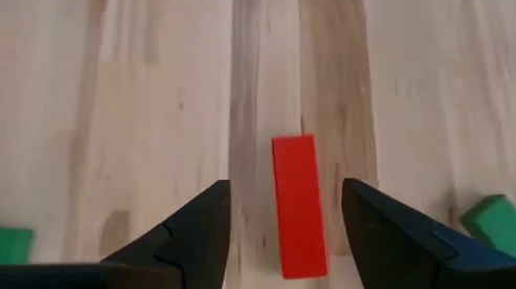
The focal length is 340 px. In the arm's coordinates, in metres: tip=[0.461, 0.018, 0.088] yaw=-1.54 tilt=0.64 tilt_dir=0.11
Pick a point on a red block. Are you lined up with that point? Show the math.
Red block: pixel (295, 160)
Where the gripper would land, going straight down: (284, 208)
Gap right in the image ~ 0.007 m
Gap up in the image ~ 0.026 m
Image right, in the arm's axes = (cos(yaw), sin(yaw)) = (cos(-1.54), sin(-1.54)) = (0.031, -1.000)
Image up, in the arm's axes = (-sin(yaw), cos(yaw)) = (1.000, 0.031)
Move = gap right * image right + gap up * image up = 0.007 * (0.031, -1.000) + 0.026 * (1.000, 0.031) = (0.026, -0.006) m
Goal = tip + move = (0.461, 0.018) + (0.026, -0.006) = (0.487, 0.012) m
Distance to move = sqrt(0.026**2 + (-0.006)**2) = 0.027 m
Lined up (within 0.02 m)? 0.027 >= 0.02, so no
